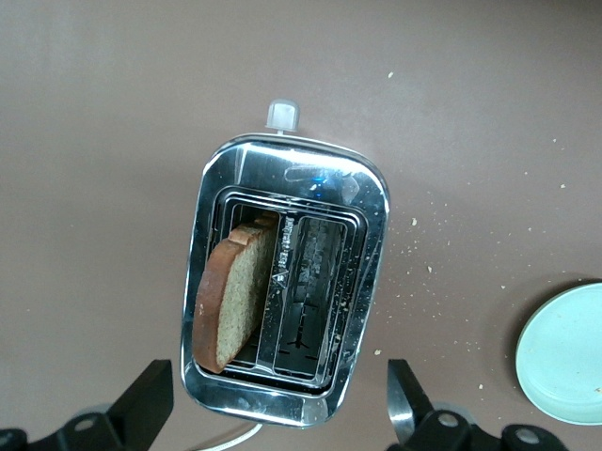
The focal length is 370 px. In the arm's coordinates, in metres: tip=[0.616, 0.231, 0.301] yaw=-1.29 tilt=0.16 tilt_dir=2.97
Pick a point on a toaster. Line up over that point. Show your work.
Toaster: pixel (289, 376)
Spot straight below the gripper: (305, 258)
Error right in the picture ≈ -0.013 m
Error up in the picture ≈ -0.094 m
Picture right, in the arm's axes = (cos(yaw), sin(yaw)) = (cos(-1.29), sin(-1.29)) = (0.277, -0.961)
Picture up, in the arm's axes = (-sin(yaw), cos(yaw)) = (0.961, 0.277)
Move = error right · picture right + error up · picture up = -0.013 · (0.277, -0.961) + (-0.094) · (0.961, 0.277) = (-0.094, -0.014) m
Goal = tip + move = (0.616, 0.231) + (-0.094, -0.014) = (0.522, 0.217) m
Length of the move = √((-0.094)² + (-0.014)²) = 0.095 m
Lined up to begin with (within 0.02 m)? 0.095 ≥ 0.02, so no
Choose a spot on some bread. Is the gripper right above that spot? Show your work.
Bread: pixel (232, 287)
Spot straight below the gripper: (305, 258)
Error right in the picture ≈ -0.047 m
Error up in the picture ≈ 0.000 m
Picture right, in the arm's axes = (cos(yaw), sin(yaw)) = (cos(-1.29), sin(-1.29)) = (0.277, -0.961)
Picture up, in the arm's axes = (-sin(yaw), cos(yaw)) = (0.961, 0.277)
Move = error right · picture right + error up · picture up = -0.047 · (0.277, -0.961) + 0.000 · (0.961, 0.277) = (-0.013, 0.045) m
Goal = tip + move = (0.616, 0.231) + (-0.013, 0.045) = (0.603, 0.276) m
Length of the move = √((-0.013)² + 0.045²) = 0.047 m
Lined up (within 0.02 m)? 0.047 ≥ 0.02, so no
